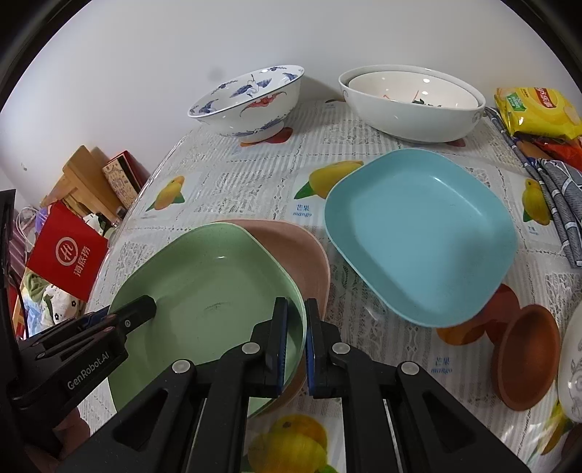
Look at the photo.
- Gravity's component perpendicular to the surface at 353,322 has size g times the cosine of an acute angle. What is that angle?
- ~0°
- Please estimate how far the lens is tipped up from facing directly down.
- ~37°
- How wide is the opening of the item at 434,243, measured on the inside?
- ~14.2 cm
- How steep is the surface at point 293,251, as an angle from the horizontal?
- ~25°
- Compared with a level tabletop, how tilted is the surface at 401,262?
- ~1°
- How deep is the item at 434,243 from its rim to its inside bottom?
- ~2.3 cm
